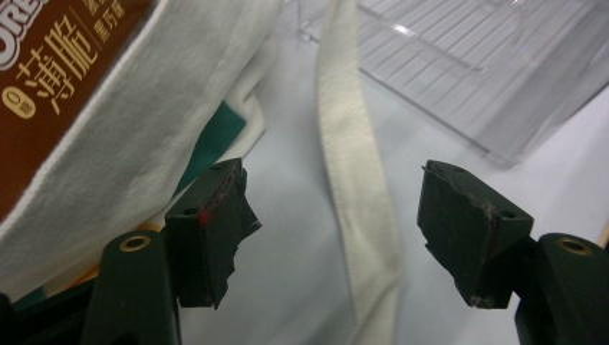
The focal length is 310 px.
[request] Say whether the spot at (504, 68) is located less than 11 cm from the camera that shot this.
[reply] no
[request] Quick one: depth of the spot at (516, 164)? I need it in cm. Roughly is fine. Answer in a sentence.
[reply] I'd estimate 15 cm.
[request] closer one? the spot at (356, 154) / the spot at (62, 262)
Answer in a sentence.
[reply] That's the spot at (62, 262).
